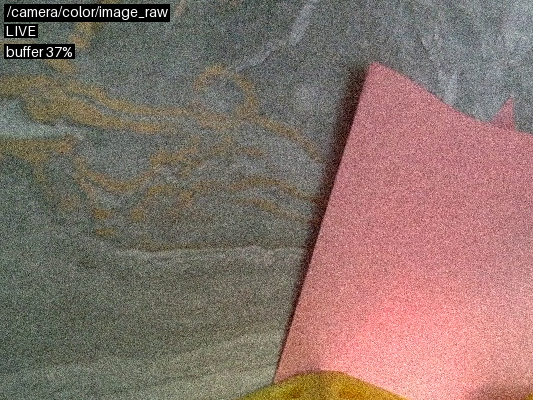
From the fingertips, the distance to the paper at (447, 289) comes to four centimetres.
